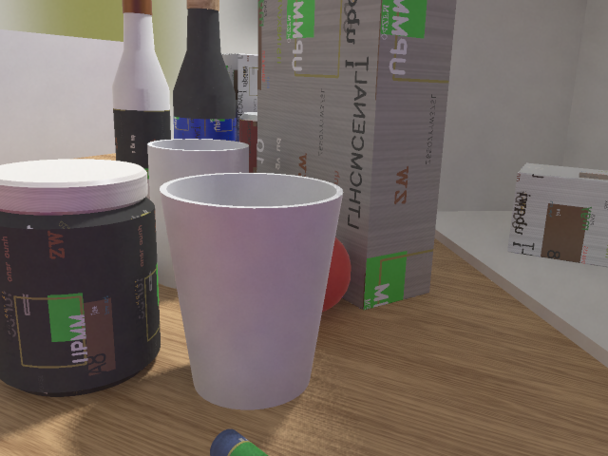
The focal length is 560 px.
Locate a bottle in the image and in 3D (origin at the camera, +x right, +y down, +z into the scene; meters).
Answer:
(139, 89), at (-0.174, -0.146, 0.600)

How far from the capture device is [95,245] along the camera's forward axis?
263mm

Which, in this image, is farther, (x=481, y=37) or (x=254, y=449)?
(x=481, y=37)

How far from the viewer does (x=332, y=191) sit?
286 mm

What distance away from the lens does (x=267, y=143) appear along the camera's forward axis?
18.74 inches

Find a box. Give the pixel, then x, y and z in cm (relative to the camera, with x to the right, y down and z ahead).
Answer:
(586,216), at (24.4, -1.0, 46.5)

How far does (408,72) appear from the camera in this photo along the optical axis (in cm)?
36.2

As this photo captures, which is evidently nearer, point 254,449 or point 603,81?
point 254,449

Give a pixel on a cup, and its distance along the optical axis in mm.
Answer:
(251, 279), 245 mm

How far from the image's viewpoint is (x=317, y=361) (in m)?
0.319

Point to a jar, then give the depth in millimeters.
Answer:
(69, 274), 261 millimeters

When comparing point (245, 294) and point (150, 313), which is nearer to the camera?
point (245, 294)

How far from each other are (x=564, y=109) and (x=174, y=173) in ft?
1.589

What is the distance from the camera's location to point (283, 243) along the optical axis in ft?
0.795

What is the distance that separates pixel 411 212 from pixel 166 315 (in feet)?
0.599

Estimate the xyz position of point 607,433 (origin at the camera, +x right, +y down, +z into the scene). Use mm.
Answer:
(144, 98, 256)

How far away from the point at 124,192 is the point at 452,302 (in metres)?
0.250

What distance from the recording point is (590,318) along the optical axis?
1.186 feet

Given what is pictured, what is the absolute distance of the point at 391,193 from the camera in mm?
379

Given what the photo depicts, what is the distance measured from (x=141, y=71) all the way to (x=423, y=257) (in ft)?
1.228

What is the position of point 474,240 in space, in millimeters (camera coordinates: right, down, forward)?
(168, 13, 537)
